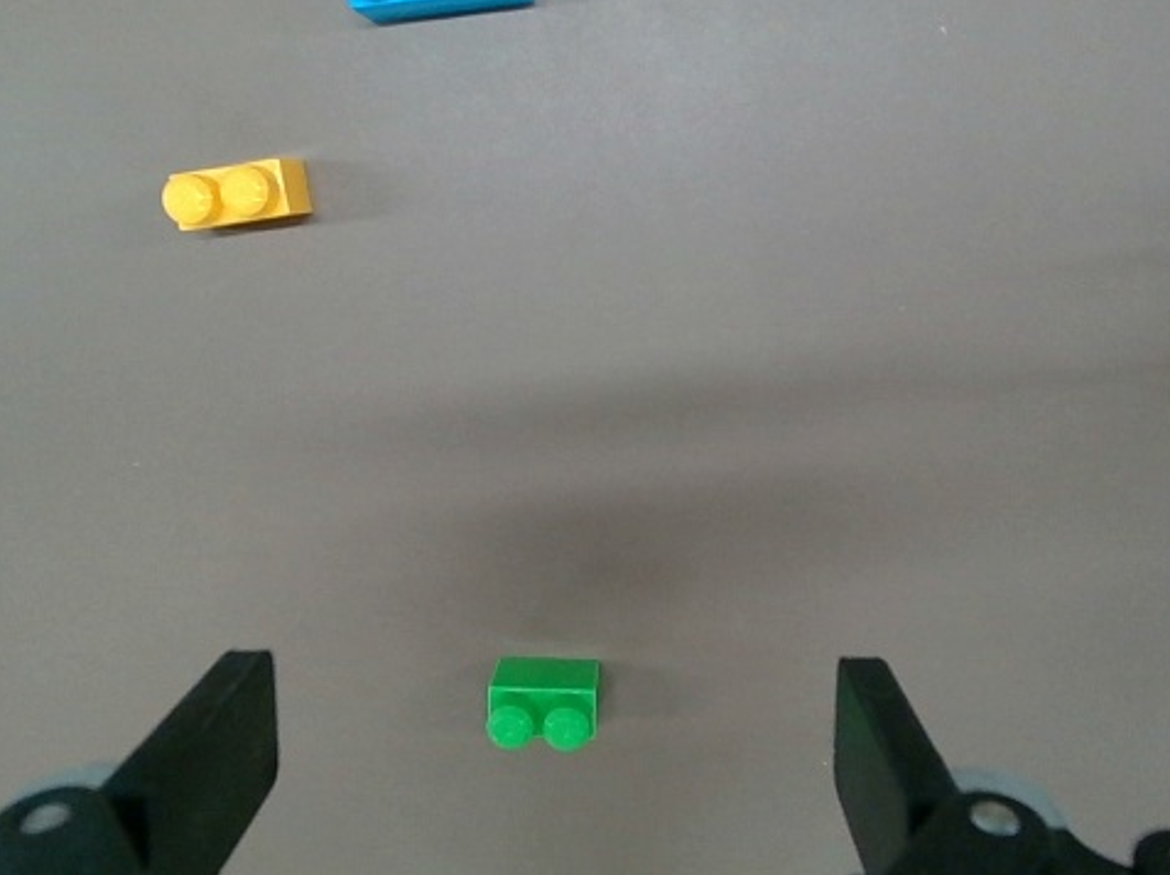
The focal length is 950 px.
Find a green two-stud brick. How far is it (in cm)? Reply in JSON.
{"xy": [540, 697], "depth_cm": 54.1}
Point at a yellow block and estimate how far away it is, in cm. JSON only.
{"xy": [261, 189], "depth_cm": 50.0}
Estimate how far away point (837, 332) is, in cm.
54.9
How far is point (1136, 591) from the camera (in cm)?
56.4
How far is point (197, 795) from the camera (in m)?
0.122
